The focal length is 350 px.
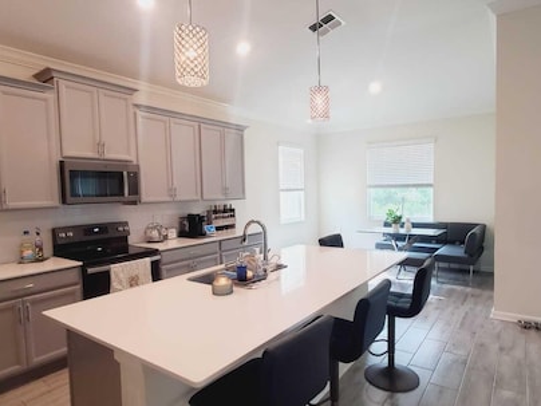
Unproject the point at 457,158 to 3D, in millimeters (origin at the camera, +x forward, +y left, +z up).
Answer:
(5644, -3092, 729)

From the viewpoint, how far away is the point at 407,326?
3440 mm

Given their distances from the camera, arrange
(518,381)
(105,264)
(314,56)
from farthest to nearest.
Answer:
(314,56) > (105,264) > (518,381)

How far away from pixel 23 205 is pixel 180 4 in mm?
2081

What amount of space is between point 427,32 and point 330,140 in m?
3.59

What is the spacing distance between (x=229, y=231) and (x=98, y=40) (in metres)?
2.68

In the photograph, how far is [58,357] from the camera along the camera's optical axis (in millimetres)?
2910

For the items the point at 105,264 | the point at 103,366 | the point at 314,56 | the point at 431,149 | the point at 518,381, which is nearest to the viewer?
the point at 103,366

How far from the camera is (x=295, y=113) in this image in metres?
5.97

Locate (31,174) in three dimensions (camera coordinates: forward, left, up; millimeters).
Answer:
(3023, 1961, 232)

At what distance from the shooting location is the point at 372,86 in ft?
16.0

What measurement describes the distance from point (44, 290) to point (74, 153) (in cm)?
119

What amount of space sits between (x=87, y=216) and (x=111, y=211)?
26cm

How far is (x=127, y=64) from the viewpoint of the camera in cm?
376

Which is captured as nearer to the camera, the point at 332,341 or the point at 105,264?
the point at 332,341

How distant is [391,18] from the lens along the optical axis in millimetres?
3332

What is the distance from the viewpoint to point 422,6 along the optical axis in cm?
313

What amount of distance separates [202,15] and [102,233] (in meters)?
2.33

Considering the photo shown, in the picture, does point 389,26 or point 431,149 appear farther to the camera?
point 431,149

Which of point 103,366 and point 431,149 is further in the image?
point 431,149

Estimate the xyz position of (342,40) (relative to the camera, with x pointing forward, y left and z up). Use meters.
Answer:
(3.72, -0.77, 1.73)

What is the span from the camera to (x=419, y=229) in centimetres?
534

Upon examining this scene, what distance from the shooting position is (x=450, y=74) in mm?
4548
